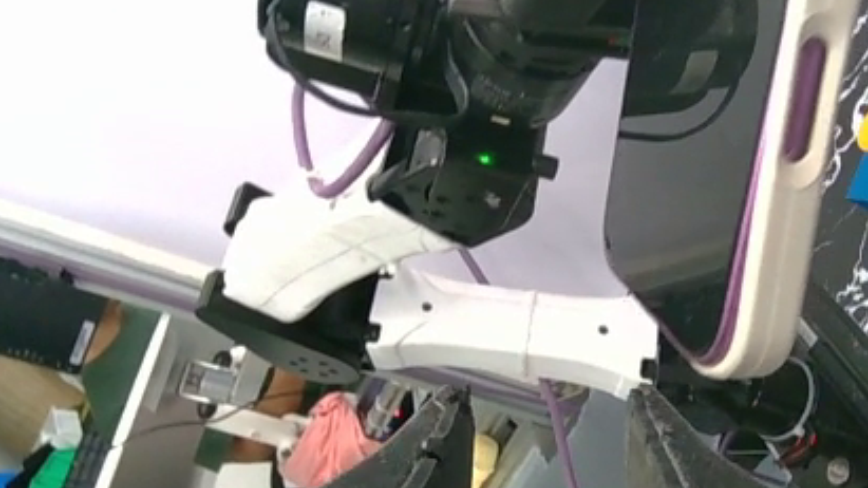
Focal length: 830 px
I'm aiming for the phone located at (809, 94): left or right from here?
right
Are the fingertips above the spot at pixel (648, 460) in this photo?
yes
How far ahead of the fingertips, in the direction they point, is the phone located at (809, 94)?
24 mm
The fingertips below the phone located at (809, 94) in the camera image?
yes
